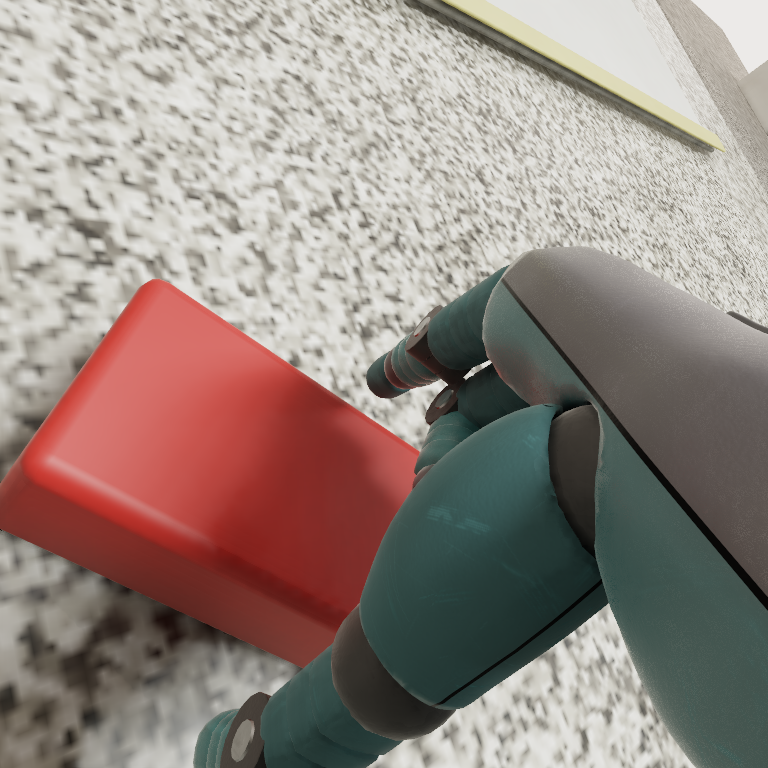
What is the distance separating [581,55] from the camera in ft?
2.272

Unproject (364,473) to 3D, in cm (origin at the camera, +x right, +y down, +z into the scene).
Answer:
(-0.6, 2.8, 19.8)

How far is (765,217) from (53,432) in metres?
1.127

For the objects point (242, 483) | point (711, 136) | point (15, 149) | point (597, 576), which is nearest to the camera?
point (597, 576)

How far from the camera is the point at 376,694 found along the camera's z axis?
0.312ft

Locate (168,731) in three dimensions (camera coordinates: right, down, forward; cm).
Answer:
(-6.1, 9.8, 18.0)

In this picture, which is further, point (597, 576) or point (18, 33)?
point (18, 33)

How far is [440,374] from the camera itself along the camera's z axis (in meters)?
0.171

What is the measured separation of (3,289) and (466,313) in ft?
0.496

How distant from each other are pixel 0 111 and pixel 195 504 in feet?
0.561

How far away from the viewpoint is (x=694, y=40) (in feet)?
22.385

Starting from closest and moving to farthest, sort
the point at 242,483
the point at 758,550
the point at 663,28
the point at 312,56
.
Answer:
the point at 758,550
the point at 242,483
the point at 312,56
the point at 663,28

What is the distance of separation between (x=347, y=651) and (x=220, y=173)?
239 millimetres

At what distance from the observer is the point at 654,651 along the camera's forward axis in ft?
0.213

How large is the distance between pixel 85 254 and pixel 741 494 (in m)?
0.224

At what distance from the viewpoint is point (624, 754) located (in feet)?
0.962

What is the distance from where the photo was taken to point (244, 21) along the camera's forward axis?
0.344 meters

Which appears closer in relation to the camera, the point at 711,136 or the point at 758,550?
the point at 758,550

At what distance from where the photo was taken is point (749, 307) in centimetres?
73.4

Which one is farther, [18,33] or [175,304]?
[18,33]

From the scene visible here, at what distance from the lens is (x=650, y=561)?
6.4cm

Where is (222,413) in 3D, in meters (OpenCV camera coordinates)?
(-0.045, 0.008, 0.175)

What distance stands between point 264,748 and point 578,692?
0.742 ft
